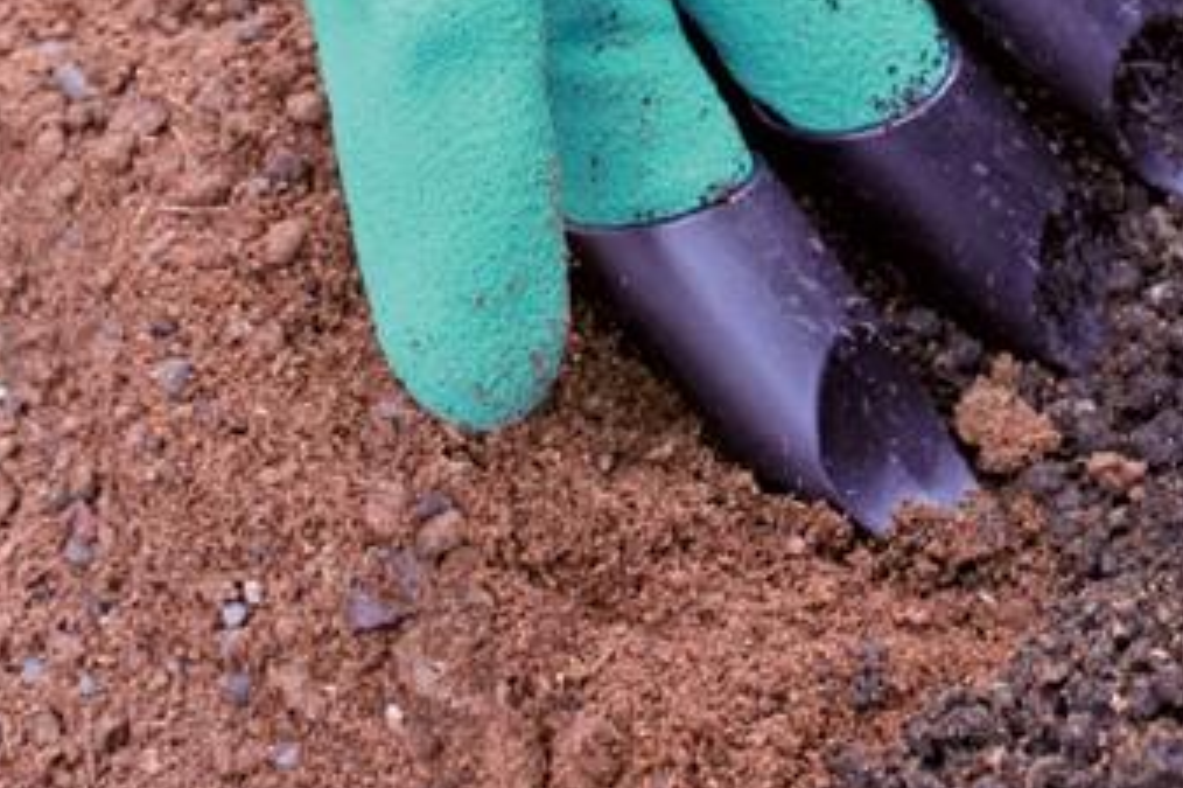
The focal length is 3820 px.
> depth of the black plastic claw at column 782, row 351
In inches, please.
It's roughly 21 inches from the lens.
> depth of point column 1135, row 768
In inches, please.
It's roughly 20 inches from the lens.
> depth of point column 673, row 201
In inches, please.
It's roughly 21 inches from the lens.
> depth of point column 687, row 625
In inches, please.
It's roughly 21 inches from the lens.
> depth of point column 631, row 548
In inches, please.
It's roughly 21 inches from the lens.
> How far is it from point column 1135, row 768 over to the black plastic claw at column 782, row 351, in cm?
Approximately 8 centimeters.
